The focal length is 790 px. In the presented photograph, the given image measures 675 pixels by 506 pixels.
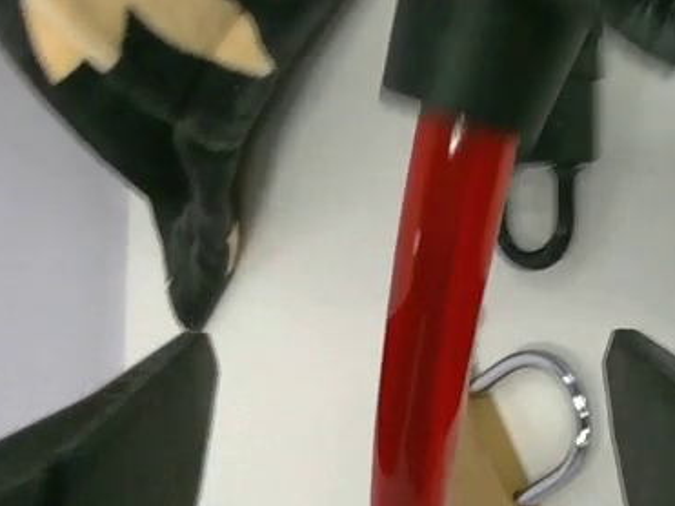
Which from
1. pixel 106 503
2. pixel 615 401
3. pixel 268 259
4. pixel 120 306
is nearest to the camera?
pixel 106 503

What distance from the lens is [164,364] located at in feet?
0.415

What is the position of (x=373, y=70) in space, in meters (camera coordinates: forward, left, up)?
(0.403, -0.020, 0.094)

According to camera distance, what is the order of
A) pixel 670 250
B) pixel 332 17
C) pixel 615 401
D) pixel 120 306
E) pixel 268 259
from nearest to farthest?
pixel 615 401
pixel 670 250
pixel 332 17
pixel 268 259
pixel 120 306

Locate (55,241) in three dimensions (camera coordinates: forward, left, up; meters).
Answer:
(0.658, 0.224, 0.010)

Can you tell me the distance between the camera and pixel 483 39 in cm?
8.2

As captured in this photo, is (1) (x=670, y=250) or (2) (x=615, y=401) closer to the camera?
(2) (x=615, y=401)

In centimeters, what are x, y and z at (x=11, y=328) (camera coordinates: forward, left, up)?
(63.8, 25.0, -5.8)

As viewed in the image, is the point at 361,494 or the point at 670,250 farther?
the point at 361,494

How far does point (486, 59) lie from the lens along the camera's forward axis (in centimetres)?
8.2

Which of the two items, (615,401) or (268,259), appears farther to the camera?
(268,259)

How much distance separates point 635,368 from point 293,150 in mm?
355

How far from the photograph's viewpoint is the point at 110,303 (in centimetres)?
68.0

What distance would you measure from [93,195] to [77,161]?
0.100 feet

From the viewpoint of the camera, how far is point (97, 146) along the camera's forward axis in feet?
1.523

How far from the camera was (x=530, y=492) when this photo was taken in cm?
30.4

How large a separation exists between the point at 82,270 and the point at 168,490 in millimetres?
576

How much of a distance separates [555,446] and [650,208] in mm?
101

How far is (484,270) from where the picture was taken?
0.314ft

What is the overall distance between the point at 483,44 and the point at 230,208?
1.298ft

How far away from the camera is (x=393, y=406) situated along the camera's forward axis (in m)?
0.104

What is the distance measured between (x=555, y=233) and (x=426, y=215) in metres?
0.214

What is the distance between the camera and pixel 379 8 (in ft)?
1.315
